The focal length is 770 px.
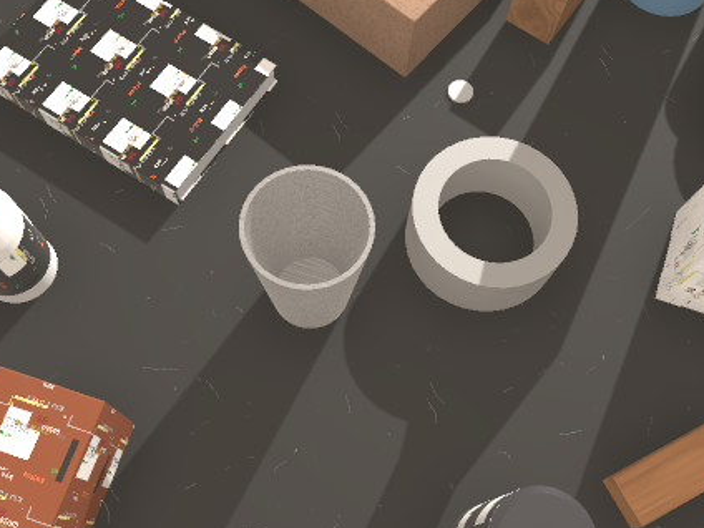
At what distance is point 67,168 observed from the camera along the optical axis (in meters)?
0.569

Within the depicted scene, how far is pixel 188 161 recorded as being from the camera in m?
0.552

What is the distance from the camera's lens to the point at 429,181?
521mm

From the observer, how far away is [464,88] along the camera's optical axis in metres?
0.604

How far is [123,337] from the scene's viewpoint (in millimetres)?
523

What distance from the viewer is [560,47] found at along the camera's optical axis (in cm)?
62.3

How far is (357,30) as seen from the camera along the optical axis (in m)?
0.604

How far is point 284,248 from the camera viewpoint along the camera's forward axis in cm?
52.0

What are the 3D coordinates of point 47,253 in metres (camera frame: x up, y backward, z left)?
(0.007, -0.521, 0.206)

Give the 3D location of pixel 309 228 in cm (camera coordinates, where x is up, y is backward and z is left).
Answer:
(2.3, -50.9, 2.8)

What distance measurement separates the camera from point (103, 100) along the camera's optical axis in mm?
568
